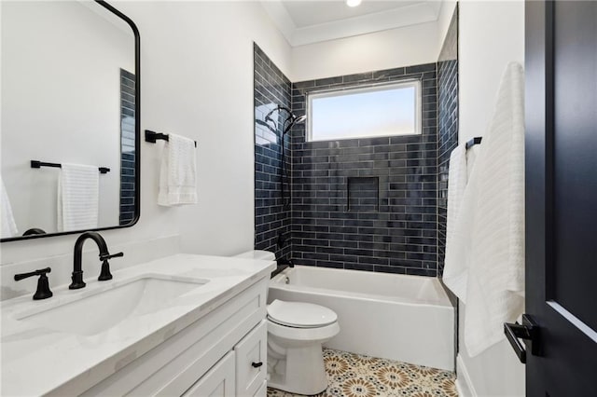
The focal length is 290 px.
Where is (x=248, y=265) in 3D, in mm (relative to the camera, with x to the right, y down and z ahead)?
(-222, 297, 1276)

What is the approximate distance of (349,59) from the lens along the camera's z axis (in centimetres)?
304

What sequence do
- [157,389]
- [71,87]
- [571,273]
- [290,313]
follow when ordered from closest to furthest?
[571,273] < [157,389] < [71,87] < [290,313]

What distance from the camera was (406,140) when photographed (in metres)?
2.89

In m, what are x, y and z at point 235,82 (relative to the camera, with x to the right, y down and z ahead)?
(-0.48, -0.89, 2.20)

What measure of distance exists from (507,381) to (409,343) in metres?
1.08

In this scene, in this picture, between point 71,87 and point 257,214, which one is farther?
point 257,214

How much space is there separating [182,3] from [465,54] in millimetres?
1725

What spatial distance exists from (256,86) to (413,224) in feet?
6.56

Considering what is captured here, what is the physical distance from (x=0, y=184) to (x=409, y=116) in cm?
303

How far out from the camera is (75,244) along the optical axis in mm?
1029

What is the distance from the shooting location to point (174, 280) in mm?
1138

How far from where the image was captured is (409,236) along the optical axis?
9.50ft

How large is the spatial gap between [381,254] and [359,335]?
0.97m

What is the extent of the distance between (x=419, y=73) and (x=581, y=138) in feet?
8.96

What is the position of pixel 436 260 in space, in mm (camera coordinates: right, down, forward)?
(1342, 605, 2801)

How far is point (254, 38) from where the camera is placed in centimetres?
246

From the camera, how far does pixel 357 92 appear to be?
10.2 ft

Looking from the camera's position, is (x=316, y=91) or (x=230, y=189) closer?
(x=230, y=189)

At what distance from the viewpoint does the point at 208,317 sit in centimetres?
89

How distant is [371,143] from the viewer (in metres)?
3.00

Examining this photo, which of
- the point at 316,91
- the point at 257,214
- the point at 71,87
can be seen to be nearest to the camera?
the point at 71,87

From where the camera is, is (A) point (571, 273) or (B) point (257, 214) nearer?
(A) point (571, 273)
